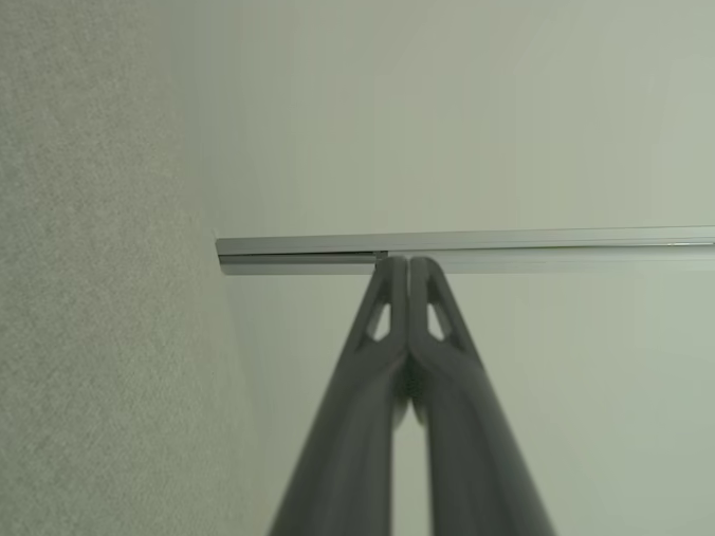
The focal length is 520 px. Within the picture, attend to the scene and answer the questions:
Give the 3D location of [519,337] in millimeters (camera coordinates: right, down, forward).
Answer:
(229, 98, 714)

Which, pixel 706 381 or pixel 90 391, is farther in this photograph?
pixel 706 381

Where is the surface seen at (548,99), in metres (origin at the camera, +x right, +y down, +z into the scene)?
(0.220, -0.195, 0.565)

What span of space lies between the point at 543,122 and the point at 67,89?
1.599 feet

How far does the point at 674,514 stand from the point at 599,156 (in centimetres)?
64.9

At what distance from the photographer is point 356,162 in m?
0.64

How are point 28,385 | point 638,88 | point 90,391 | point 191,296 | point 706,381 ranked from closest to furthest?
point 28,385, point 90,391, point 191,296, point 638,88, point 706,381

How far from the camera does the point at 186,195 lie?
39.6cm

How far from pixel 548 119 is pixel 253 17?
0.35 metres

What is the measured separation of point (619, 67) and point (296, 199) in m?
0.43

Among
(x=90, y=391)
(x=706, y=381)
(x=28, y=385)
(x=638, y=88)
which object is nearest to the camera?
(x=28, y=385)

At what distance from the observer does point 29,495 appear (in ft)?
0.74

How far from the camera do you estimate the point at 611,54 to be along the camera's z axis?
53.1cm

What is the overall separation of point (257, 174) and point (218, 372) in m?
0.33

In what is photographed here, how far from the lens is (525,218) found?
640 mm

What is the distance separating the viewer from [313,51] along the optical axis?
584mm

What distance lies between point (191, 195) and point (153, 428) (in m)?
0.17

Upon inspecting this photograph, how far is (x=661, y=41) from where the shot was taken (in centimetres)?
51.7

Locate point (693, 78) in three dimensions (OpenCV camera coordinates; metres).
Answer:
(0.379, -0.214, 0.529)

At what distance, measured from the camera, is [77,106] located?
0.861 ft

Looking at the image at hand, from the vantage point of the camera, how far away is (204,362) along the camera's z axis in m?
0.41

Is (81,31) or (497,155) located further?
(497,155)
